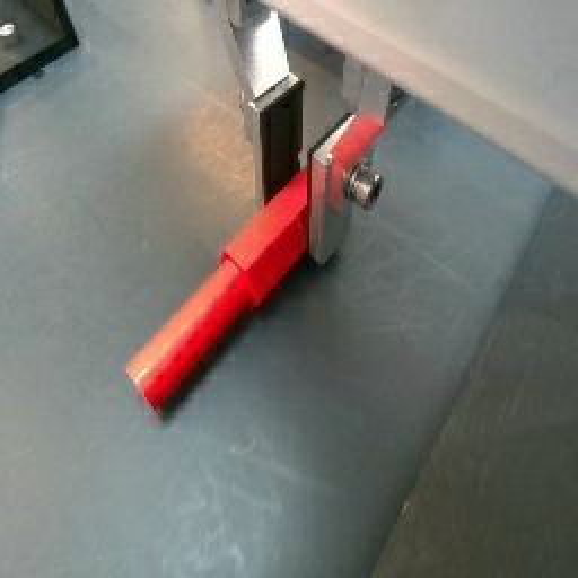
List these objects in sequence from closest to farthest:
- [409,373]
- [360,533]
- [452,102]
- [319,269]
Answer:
1. [452,102]
2. [360,533]
3. [409,373]
4. [319,269]

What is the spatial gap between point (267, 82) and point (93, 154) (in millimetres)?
109

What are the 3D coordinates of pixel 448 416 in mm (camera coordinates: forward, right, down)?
(112, 53, 31)

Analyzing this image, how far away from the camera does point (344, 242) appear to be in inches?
6.10

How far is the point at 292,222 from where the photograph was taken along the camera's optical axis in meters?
0.143

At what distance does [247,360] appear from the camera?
0.132 m

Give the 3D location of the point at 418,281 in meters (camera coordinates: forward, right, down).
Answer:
(0.145, 0.056, -0.002)

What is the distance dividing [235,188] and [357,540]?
123mm

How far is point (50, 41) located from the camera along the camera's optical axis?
0.730 feet

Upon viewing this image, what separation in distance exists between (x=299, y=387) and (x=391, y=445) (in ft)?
0.113

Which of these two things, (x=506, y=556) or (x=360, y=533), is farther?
(x=360, y=533)

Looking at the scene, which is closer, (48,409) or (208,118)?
(48,409)

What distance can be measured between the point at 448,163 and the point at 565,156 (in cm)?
12.8

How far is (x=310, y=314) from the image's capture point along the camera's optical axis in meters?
0.140

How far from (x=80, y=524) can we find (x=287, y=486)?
6.6 centimetres

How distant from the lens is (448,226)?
6.19 inches

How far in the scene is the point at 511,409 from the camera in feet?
0.327

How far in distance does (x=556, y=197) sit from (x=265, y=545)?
157mm

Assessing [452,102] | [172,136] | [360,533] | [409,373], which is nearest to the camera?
[452,102]

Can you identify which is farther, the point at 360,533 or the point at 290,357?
the point at 290,357

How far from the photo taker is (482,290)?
143 millimetres

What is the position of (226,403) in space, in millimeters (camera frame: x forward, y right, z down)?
(125, -20, 31)

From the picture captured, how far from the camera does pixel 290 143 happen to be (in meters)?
0.150
